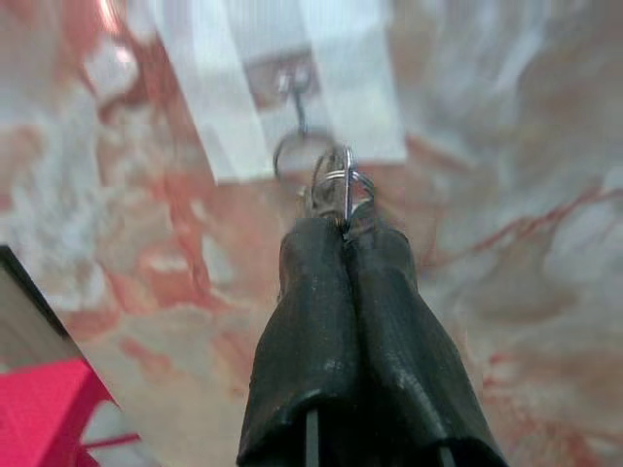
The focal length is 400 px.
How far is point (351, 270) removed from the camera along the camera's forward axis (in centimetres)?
7.6

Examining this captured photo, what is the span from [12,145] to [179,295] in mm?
130

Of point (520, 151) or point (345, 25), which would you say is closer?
point (345, 25)

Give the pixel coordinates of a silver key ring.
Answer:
(343, 183)

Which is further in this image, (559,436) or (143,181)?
(559,436)

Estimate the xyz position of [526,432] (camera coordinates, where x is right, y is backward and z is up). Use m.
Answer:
(0.174, -0.319, -0.161)

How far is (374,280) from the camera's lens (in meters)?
0.070

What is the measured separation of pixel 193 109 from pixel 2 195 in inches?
5.43

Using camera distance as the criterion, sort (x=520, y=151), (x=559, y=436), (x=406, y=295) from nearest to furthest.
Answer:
1. (x=406, y=295)
2. (x=520, y=151)
3. (x=559, y=436)

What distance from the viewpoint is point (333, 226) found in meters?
0.093

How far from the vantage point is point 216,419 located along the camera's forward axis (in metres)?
0.338

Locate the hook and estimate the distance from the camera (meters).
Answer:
(291, 82), 0.192 meters

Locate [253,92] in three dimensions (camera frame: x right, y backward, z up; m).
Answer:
(-0.030, -0.196, 0.071)

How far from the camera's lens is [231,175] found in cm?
22.0

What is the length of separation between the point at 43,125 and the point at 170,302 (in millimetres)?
131

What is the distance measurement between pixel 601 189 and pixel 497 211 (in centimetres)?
5.3

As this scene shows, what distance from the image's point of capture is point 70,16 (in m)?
0.185

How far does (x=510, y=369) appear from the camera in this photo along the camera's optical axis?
0.283m

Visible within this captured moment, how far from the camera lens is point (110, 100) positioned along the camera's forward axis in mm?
204
